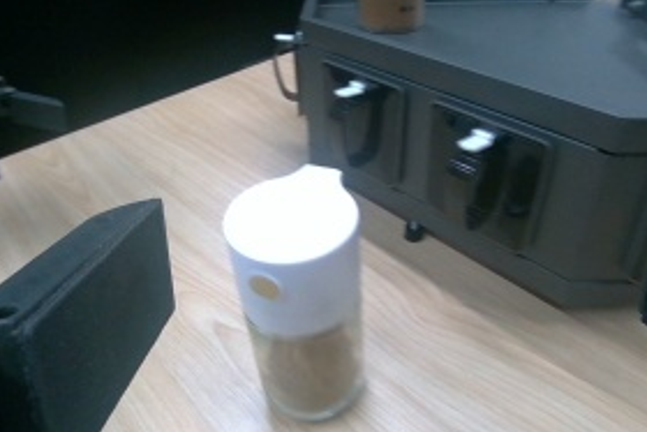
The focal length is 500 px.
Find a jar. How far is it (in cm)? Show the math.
Location: (296, 287)
Opposite edges: (242, 310), (359, 281)
Size in the image = sqrt((359 - 242)^2 + (310 - 281)^2) = 121 px
True size: about 5.6 cm
Distance from the camera = focal length * true size / size in the image = 500 * 5.6 / 121 = 23.1 cm
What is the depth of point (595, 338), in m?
0.322
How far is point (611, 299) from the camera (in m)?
0.311
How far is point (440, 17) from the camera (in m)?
0.484
